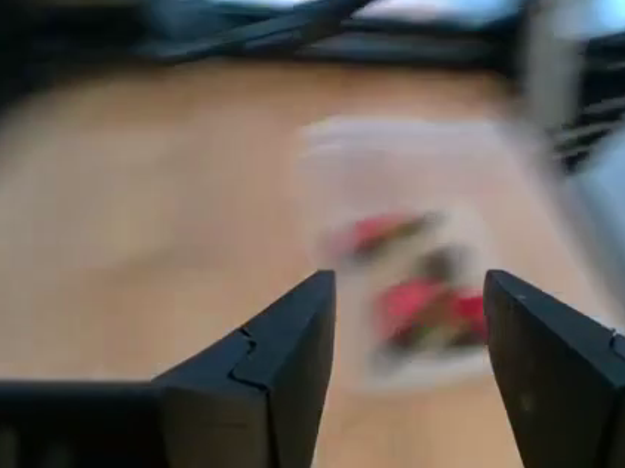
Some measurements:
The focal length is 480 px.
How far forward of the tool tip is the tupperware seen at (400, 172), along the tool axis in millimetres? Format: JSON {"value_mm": 283}
